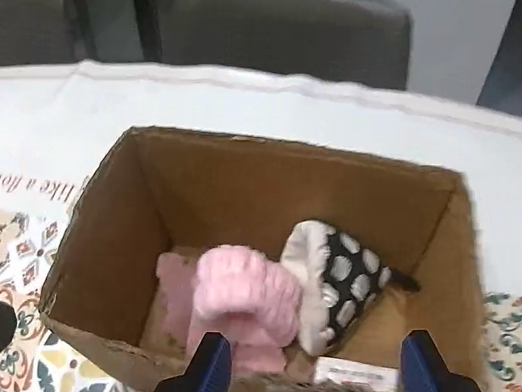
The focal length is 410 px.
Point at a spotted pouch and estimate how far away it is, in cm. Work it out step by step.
Location: (342, 286)
Opposite edges: (281, 255), (359, 319)
Apparent size = √((359 − 281)² + (319 − 255)²) = 101 px
Physical size ≈ 7.8 cm
Depth = focal length × physical size ÷ apparent size = 410 × 7.8 ÷ 101 = 31.7 cm
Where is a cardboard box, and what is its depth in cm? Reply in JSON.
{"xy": [147, 200], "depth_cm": 30.5}
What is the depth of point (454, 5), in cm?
112.0
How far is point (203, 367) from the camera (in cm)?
10.0
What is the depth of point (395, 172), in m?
0.253
